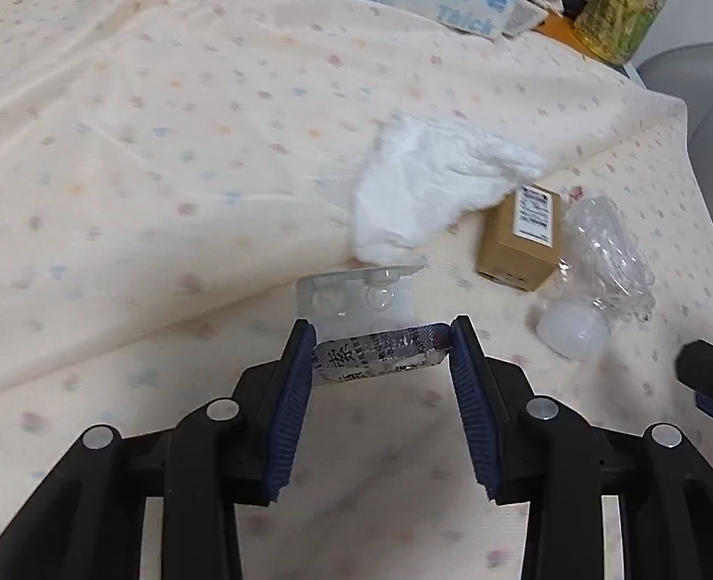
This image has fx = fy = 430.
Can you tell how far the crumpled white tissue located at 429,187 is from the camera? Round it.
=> 17 cm.
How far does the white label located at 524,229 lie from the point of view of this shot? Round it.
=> 18 cm.
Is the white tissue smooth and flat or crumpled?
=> Crumpled
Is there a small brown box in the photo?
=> Yes, there is a small brown box with a white label on it.
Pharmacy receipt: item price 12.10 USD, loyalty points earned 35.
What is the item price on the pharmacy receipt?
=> 12.10 USD
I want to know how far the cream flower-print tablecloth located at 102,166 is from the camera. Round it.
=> 17 cm.
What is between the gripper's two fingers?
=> A blister pack with a silvery printed foil
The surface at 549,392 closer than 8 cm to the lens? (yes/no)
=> No.
